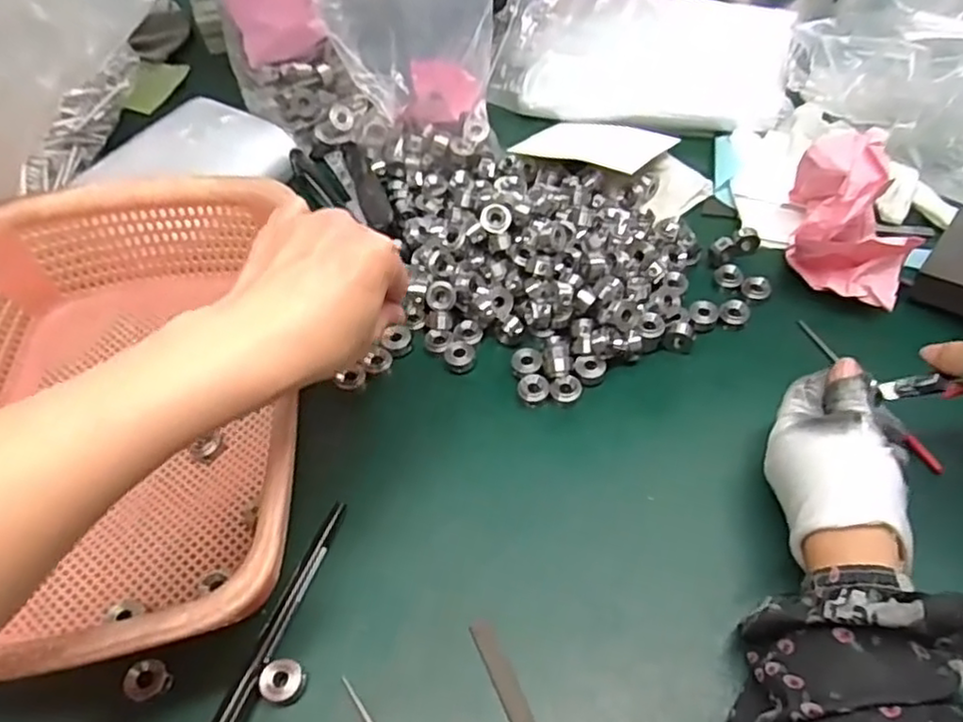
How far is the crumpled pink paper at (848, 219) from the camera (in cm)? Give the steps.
Edges: (869, 130), (869, 305)
Actual size ≈ 11.8 cm
Size in pixels = 305 − 130 = 175 px
Focal length ≈ 670 px
Depth = focal length × actual size ÷ size in pixels = 670 × 11.8 ÷ 175 = 45.2 cm
